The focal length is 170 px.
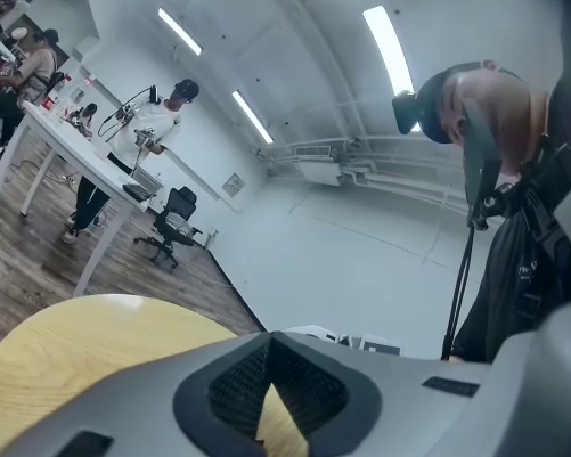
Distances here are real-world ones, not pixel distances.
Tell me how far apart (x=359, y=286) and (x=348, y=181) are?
2.33m

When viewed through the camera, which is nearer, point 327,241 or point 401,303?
point 401,303

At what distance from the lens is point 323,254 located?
2915 millimetres

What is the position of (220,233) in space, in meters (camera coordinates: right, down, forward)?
(-2.010, 0.125, 5.087)

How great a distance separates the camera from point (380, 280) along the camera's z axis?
2.18 m

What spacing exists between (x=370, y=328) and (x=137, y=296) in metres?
2.43

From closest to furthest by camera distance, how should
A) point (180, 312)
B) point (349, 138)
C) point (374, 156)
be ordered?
point (180, 312) → point (349, 138) → point (374, 156)

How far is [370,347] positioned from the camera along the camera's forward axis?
0.20m

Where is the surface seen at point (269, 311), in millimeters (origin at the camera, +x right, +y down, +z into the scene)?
(-267, 1439, 2746)

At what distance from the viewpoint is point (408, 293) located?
188.9 cm

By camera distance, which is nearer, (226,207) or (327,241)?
(327,241)

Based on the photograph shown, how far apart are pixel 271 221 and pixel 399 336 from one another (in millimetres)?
3387

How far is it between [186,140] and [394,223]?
16.289 ft

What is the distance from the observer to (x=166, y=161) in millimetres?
3669

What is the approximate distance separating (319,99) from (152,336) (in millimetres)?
3687

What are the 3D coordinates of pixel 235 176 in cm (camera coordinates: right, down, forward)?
(-148.2, -158.7, 492.2)

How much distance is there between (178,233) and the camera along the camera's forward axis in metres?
2.14

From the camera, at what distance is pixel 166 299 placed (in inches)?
57.51

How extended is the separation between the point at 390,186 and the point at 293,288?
7.426 feet

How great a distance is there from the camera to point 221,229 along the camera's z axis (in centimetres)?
511.1

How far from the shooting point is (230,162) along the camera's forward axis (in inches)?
185.69

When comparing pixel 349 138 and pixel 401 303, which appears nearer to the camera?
pixel 401 303

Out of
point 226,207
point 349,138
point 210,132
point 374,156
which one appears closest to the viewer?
point 349,138
